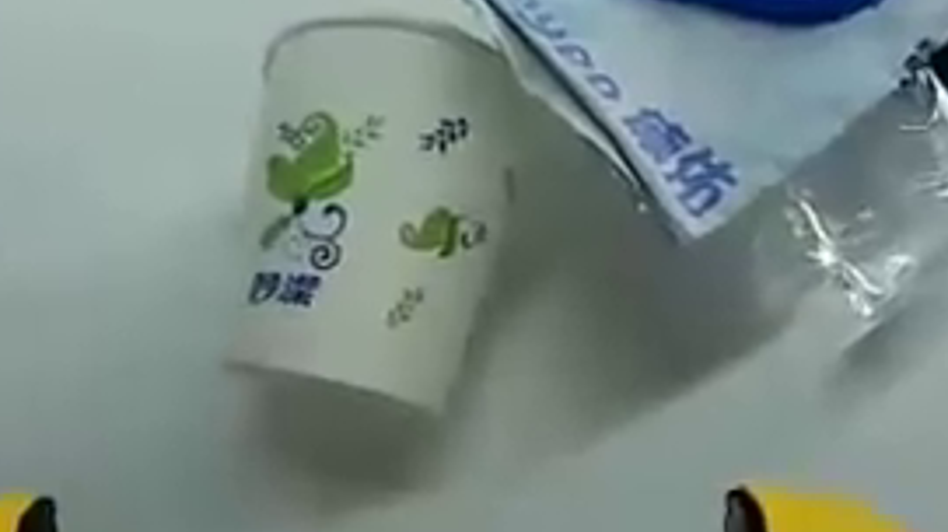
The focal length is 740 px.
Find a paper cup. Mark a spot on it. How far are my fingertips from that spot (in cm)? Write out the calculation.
Where the fingertips would meet: pixel (377, 464), depth ≈ 12.4 cm
Paper cup: pixel (386, 117), depth ≈ 15.6 cm
Ahead = object depth − fingertip depth = 15.6 − 12.4 = 3.2 cm
Right of the fingertips ≈ 0.1 cm
Down from the fingertips ≈ -6.3 cm
Total distance = √(ahead² + right² + down²) = √(3.2² + 0.1² + (-6.3)²) = 7.1 cm
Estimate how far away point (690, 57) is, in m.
0.160
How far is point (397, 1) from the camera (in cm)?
26.0
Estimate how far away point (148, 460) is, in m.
0.187
